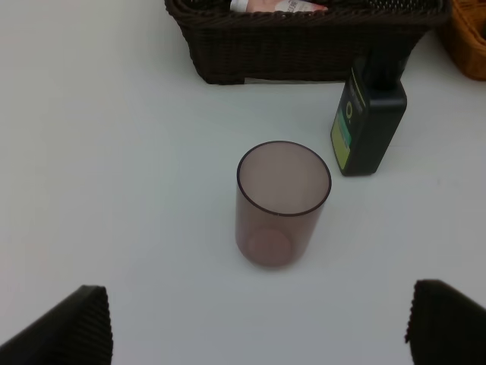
> To widen the gap between the translucent mauve plastic cup and the dark green bottle seen at column 372, row 108 by moving only the dark green bottle seen at column 372, row 108, should it be shoved right or left in the image?
A) left
B) right
B
> If something were placed exactly halfway between the dark green bottle seen at column 372, row 108 and the translucent mauve plastic cup, would it appear to the right of the dark green bottle seen at column 372, row 108?
A) yes
B) no
B
> Suppose you tipped the photo onto its side so its top edge faced right. Which of the dark green bottle seen at column 372, row 108 or the translucent mauve plastic cup would sit nearer the right edge?
A) the translucent mauve plastic cup
B) the dark green bottle
B
